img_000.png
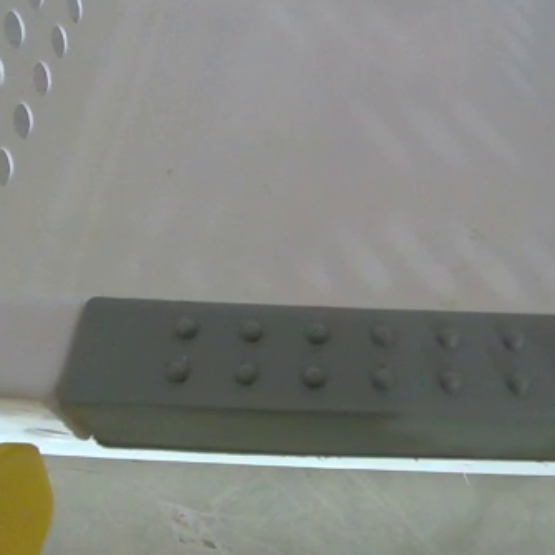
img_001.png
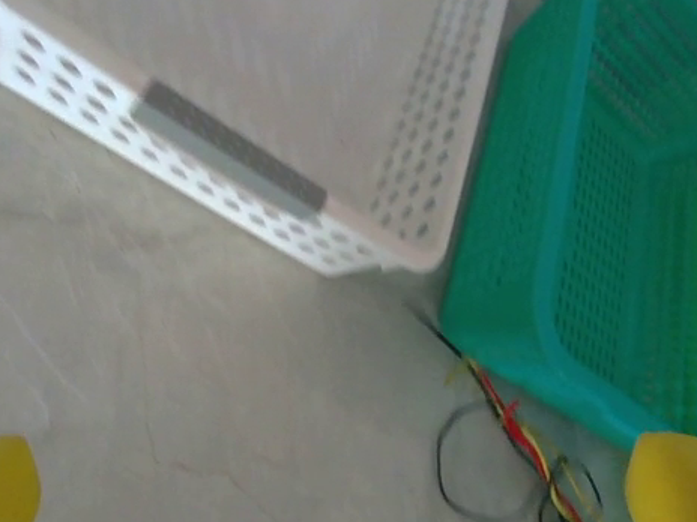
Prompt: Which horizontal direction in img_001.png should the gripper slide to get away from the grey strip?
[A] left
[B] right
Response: B

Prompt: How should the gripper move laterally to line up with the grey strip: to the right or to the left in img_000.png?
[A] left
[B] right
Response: B

